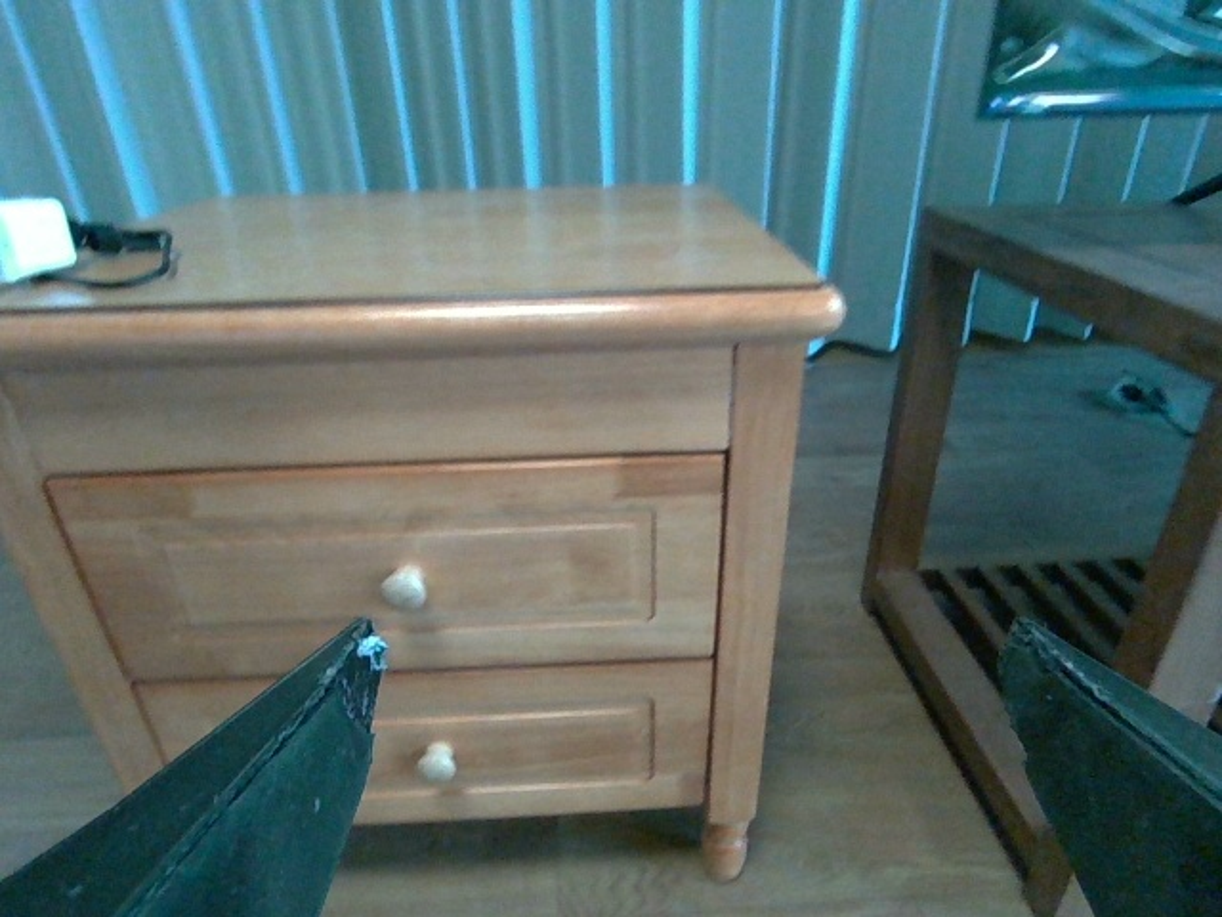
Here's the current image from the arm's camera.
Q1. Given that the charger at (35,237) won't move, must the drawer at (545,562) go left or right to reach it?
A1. Left

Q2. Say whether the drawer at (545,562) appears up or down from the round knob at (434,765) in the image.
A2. Up

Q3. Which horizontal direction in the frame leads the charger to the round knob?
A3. Right

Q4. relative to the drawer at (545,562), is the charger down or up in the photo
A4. Up

